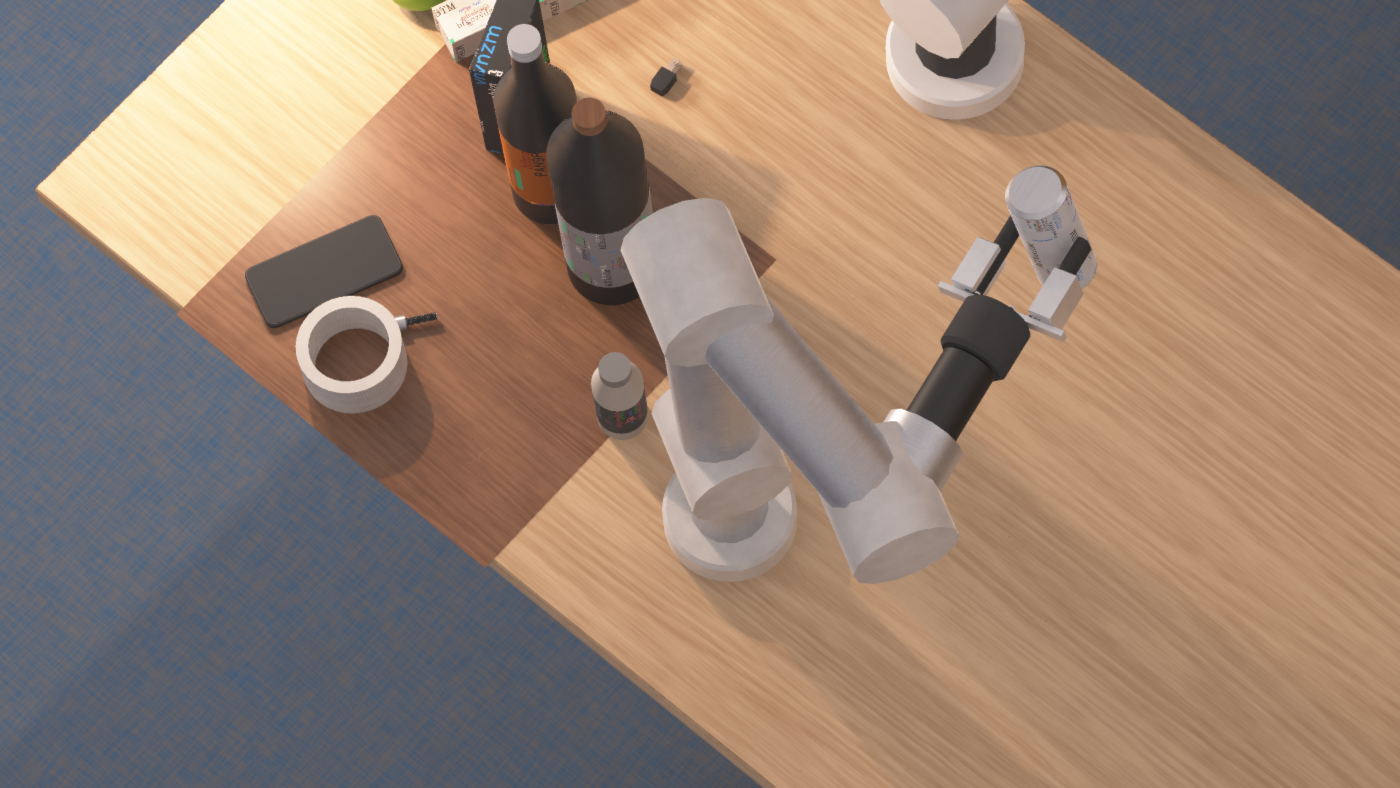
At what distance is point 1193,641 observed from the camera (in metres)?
3.798

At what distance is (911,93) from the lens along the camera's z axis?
4002 millimetres

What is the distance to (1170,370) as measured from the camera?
3906 mm

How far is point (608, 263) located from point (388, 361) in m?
0.225

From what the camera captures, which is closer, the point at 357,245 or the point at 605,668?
the point at 357,245

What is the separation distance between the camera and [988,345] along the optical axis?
3.489 metres

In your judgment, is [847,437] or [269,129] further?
[269,129]

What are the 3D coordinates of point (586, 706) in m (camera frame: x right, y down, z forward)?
(-0.125, 0.343, 4.604)

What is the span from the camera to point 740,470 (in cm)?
363.9

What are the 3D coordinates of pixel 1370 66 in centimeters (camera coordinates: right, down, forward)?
(77.9, -38.1, 486.9)

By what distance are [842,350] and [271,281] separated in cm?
54.7

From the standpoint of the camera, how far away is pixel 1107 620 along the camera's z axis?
3811 millimetres

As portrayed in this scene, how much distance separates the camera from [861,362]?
3925mm

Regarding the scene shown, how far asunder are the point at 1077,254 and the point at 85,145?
3.488 feet

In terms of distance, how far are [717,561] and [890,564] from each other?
383mm

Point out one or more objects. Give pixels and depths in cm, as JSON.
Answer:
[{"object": "bolt", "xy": [414, 320], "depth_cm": 395.4}, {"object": "bottle", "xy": [531, 121], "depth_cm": 381.7}]

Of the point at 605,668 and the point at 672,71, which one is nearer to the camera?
the point at 672,71

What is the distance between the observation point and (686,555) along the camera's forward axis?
382.2cm
